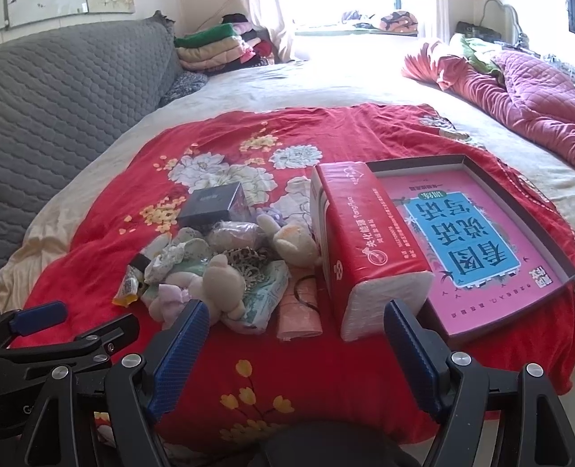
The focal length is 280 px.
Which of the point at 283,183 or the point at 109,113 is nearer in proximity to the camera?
the point at 283,183

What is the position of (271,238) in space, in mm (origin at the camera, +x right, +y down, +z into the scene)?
(-16, 5, 285)

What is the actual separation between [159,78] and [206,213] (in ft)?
4.653

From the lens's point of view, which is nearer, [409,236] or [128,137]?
[409,236]

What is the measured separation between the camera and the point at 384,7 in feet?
8.405

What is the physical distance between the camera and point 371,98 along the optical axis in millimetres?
808

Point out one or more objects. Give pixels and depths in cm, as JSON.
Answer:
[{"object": "red brick-shaped tissue package", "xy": [362, 236], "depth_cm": 22.4}]

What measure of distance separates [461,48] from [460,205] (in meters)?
1.016

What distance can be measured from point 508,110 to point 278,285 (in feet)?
2.838

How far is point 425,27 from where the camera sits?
2.092 m

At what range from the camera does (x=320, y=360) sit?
0.234 metres

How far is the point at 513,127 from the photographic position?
0.571m

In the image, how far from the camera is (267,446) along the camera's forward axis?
0.187 metres

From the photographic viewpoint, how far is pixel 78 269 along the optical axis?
1.145ft

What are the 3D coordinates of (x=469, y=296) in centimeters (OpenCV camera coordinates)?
(19.5, 6.9, 24.6)

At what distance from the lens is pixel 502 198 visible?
1.100 feet

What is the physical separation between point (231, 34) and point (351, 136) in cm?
163.4

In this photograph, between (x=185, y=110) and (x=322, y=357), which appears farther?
(x=185, y=110)
